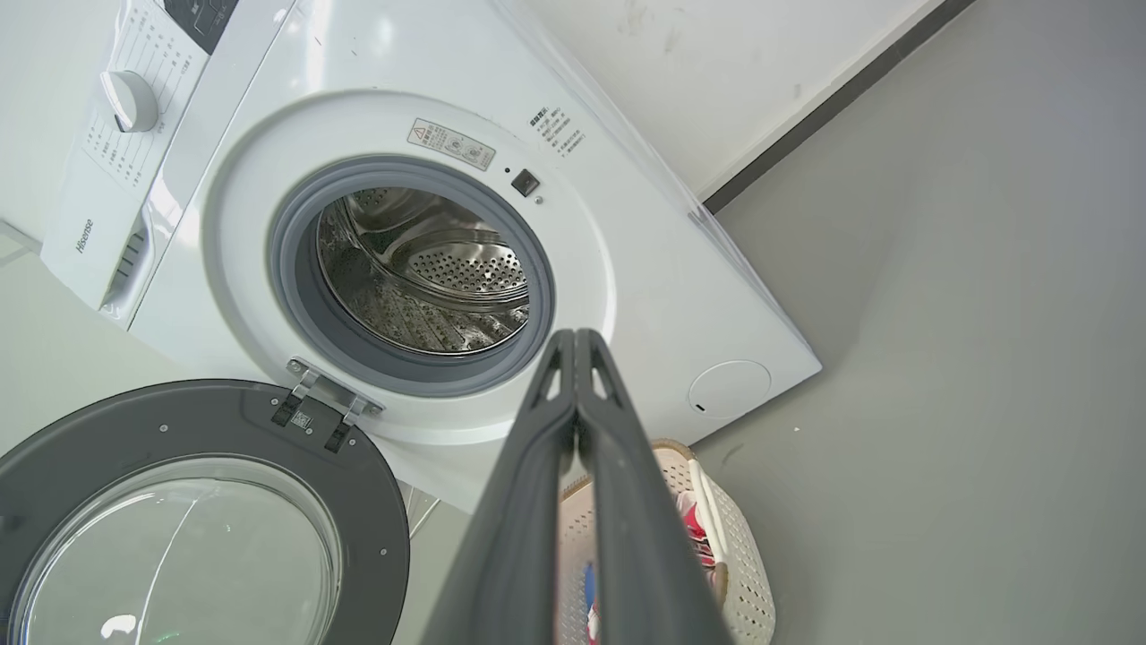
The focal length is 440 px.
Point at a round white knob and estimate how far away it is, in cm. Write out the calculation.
Pixel: (129, 104)
Opposite edges: (128, 70), (130, 132)
Apparent size = √((130 - 128)² + (132 - 70)²) = 62 px
True size ≈ 5.6 cm
Distance = focal length · true size / apparent size = 440 · 5.6 / 62 = 39.7 cm
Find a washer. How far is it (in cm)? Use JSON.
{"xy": [360, 207], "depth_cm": 86.3}
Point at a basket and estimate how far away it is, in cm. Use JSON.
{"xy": [741, 580], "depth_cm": 42.6}
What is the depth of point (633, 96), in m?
0.94
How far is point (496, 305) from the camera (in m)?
1.00
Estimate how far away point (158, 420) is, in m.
0.48
